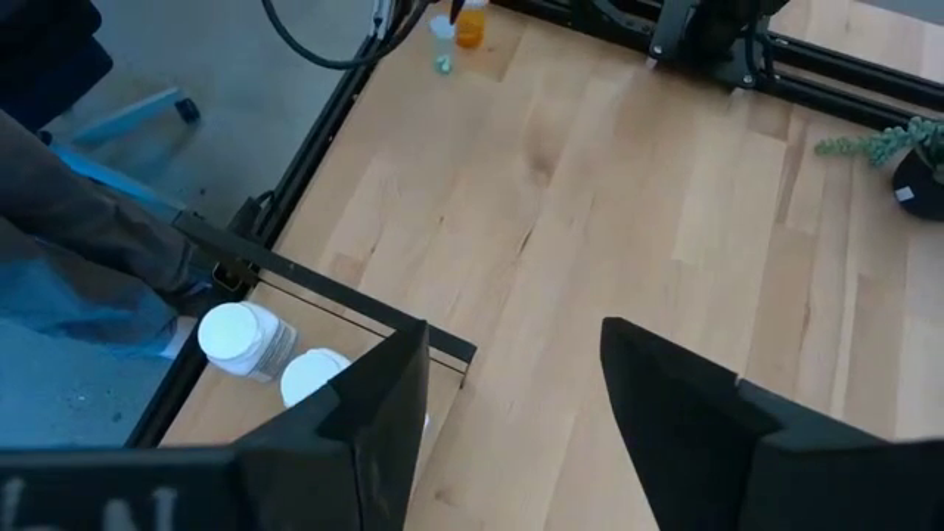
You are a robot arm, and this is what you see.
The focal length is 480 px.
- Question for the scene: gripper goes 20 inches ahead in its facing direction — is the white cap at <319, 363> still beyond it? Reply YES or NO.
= NO.
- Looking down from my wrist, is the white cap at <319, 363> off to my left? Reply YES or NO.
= YES.
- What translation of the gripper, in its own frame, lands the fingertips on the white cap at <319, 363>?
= 4.4 inches left, then 4.6 inches down, then 7.0 inches forward.
